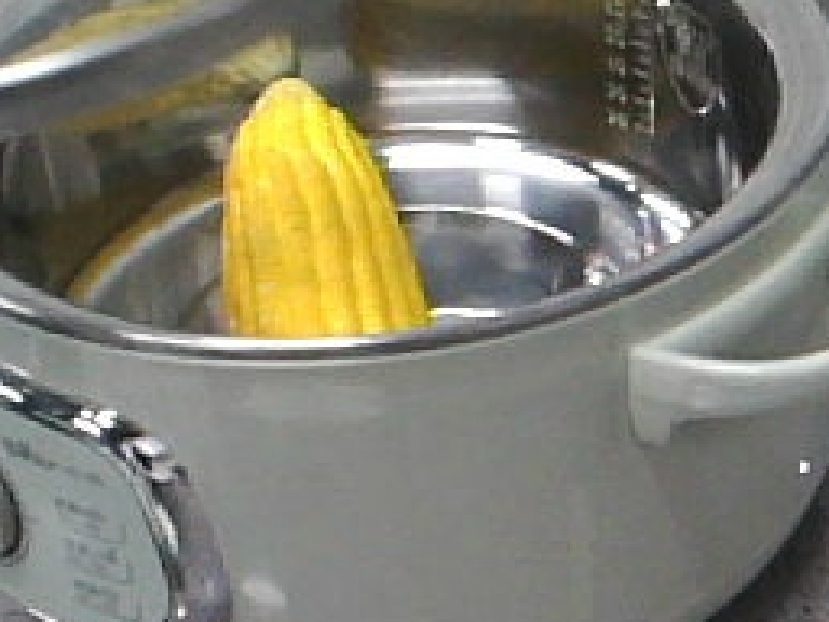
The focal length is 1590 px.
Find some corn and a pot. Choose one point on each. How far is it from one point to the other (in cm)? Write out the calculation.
Corn: at (318, 260), depth ~ 39.5 cm
Pot: at (464, 516), depth ~ 33.4 cm
Gap in the image plane ~ 7.6 cm
Depth gap = 39.5 - 33.4 = 6.1 cm
Straight-line distance = sqrt(gap in the image plane**2 + depth gap**2) = sqrt(7.6**2 + 6.1**2) = 9.7 cm
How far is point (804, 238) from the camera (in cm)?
35.0
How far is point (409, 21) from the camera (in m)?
0.479
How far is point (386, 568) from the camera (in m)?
0.340
